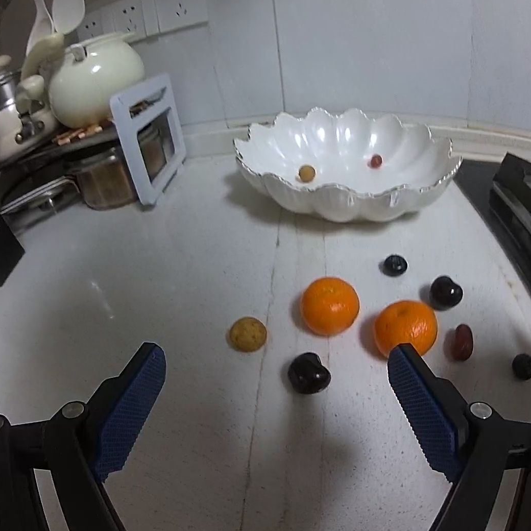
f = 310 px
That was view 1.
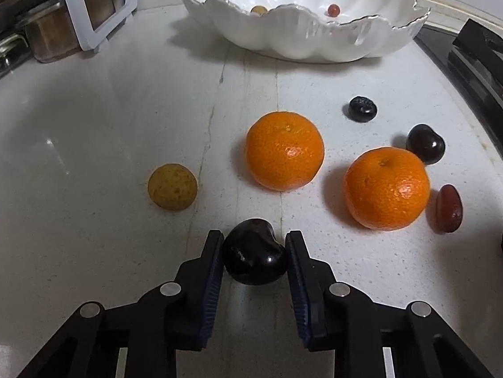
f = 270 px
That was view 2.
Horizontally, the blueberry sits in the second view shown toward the right.
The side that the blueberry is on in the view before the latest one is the right.
